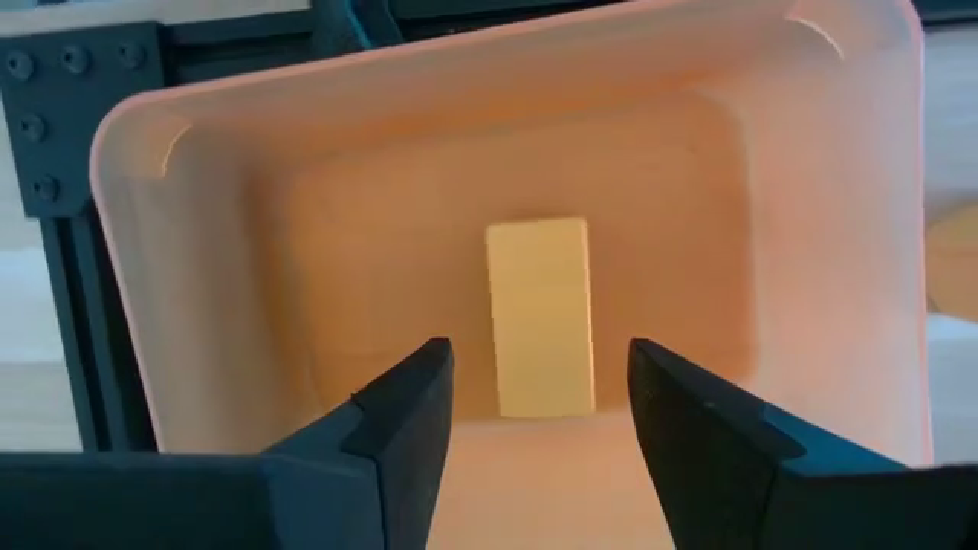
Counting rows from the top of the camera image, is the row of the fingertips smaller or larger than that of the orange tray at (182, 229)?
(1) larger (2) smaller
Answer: 1
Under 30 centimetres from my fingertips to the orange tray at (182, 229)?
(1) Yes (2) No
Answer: 1
